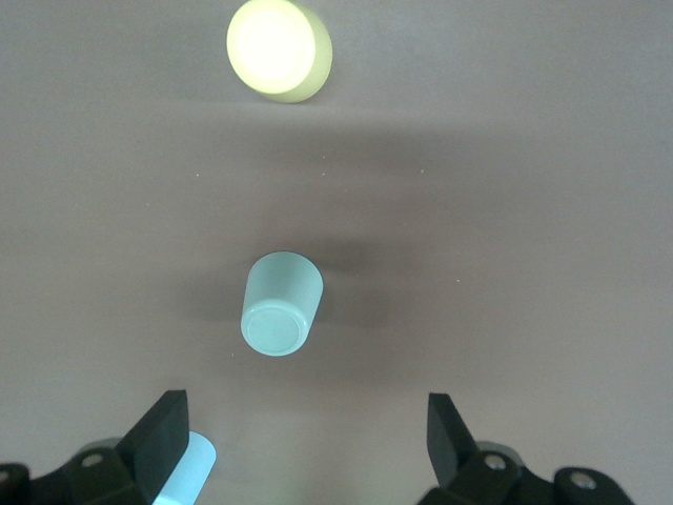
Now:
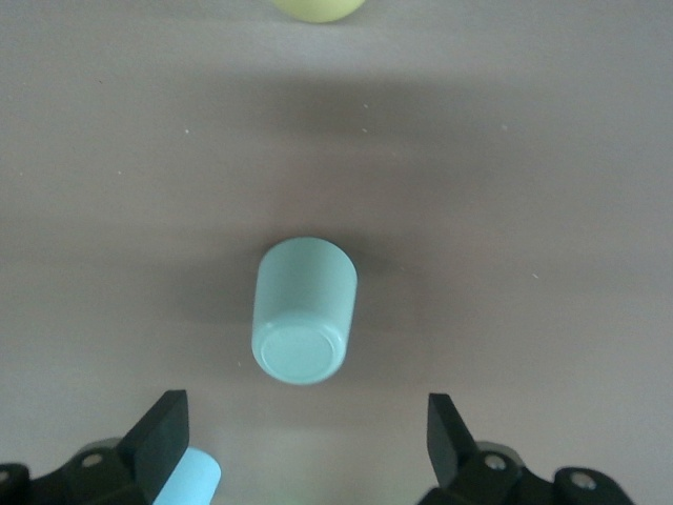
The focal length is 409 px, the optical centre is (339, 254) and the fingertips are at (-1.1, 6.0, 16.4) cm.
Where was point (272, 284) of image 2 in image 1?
[257, 283]
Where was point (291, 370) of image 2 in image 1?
[269, 345]
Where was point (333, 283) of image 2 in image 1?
[302, 282]
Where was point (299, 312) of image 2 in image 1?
[275, 301]
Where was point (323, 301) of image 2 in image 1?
[293, 294]
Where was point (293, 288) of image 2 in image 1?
[272, 284]
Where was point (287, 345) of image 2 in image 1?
[266, 325]
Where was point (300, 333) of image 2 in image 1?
[275, 316]
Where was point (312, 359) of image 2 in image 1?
[284, 336]
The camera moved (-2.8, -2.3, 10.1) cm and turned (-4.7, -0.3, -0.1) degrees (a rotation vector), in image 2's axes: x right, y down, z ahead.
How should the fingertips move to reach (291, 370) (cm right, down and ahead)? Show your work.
Match in image 1: (269, 345)
Lens distortion: small
Without the rotation = (269, 345) rotated by (4.7, 0.3, 0.1) degrees = (272, 310)
Shift in y = 310 - 370 = -60 px
Pixels from centre = 310 - 254 = 56 px
Depth = (focal length * move down - pixels from centre * move ahead) / shift = (409 * (-2.3) - 56 * 10.1) / (-60) = (-940.7 - 565.6) / (-60) = -1506.3 / (-60) = 25.1 cm
Right of the camera = (x - centre x) * depth / focal length = (291 - 339) * 25.1 / 409 = -2.9 cm
Down from the camera = (y - centre y) * depth / focal length = (370 - 254) * 25.1 / 409 = 7.1 cm
Offset = (right, down, depth) - fingertips = (-2.9, 7.1, 25.1) - (-1.1, 6.0, 16.4) = (-1.8, 1.1, 8.7) cm
Between the fingers? no
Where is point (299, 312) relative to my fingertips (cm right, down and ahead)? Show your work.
Match in image 1: (275, 301)
Lens distortion: small
Without the rotation = (275, 301) rotated by (4.7, 0.3, 0.1) degrees = (278, 267)
Shift in y = 267 - 312 = -45 px
Pixels from centre = 267 - 254 = 13 px
Depth = (focal length * move down - pixels from centre * move ahead) / shift = (409 * (-2.3) - 13 * 10.1) / (-45) = (-940.7 - 131.3) / (-45) = -1072 / (-45) = 23.8 cm
Right of the camera = (x - centre x) * depth / focal length = (299 - 339) * 23.8 / 409 = -2.3 cm
Down from the camera = (y - centre y) * depth / focal length = (312 - 254) * 23.8 / 409 = 3.4 cm
Offset = (right, down, depth) - fingertips = (-2.3, 3.4, 23.8) - (-1.1, 6.0, 16.4) = (-1.2, -2.6, 7.4) cm
Between the fingers? no
